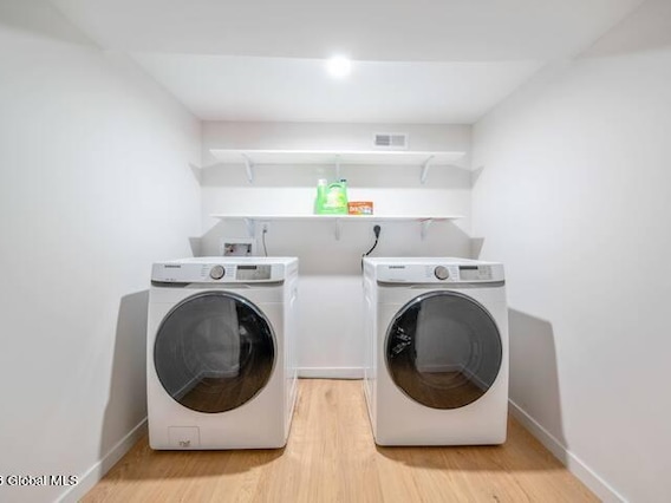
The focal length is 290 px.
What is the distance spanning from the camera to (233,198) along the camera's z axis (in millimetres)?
2246

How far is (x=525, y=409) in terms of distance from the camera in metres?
1.64

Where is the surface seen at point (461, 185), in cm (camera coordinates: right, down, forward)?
(99, -52, 229)

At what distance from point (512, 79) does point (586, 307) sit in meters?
1.29

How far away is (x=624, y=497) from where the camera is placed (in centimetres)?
107

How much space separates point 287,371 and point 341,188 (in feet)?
4.04

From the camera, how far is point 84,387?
119 cm

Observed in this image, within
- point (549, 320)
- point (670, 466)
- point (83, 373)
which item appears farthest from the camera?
point (549, 320)

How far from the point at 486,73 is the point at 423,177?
0.77 meters

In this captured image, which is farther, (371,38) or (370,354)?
(370,354)

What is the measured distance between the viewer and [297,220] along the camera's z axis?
224 centimetres

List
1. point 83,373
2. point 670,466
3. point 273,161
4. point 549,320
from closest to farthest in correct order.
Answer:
point 670,466
point 83,373
point 549,320
point 273,161

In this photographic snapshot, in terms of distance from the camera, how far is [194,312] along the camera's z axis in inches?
53.5

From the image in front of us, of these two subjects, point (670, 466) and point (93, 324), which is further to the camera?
point (93, 324)

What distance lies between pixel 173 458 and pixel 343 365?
1.20 m

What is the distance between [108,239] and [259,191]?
43.7 inches

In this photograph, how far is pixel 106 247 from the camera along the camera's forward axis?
4.28ft

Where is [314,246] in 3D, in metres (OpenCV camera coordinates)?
(-0.16, -0.04, 2.25)

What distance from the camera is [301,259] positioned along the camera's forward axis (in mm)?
2250

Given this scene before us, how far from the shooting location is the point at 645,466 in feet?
3.30

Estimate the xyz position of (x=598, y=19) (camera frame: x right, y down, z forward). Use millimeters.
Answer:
(968, -855, 1067)

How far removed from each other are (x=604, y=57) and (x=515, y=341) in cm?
142
